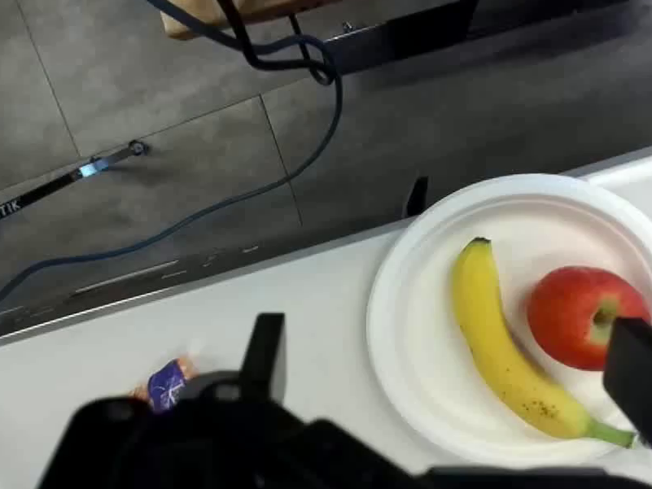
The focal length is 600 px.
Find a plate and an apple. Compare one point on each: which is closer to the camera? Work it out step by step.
Plate: at (407, 394), depth ≈ 46.8 cm
Apple: at (578, 312), depth ≈ 38.5 cm
Compare the depths: 38.5 < 46.8
Closer to the camera: apple
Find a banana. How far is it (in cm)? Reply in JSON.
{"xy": [501, 354], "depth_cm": 43.1}
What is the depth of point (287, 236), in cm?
142.5
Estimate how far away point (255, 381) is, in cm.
12.8
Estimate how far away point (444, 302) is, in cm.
45.2
